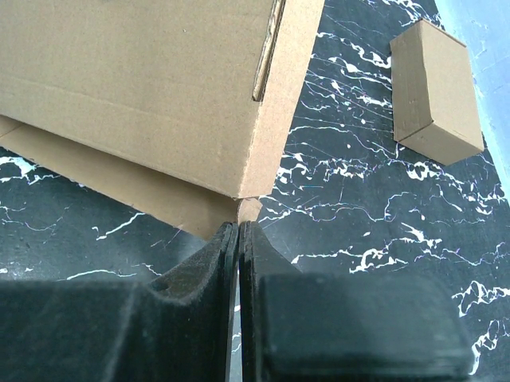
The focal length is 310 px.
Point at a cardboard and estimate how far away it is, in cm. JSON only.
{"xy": [436, 122], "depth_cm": 35.8}
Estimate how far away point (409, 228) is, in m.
0.36
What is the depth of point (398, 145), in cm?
39.8
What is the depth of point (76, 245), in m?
0.22
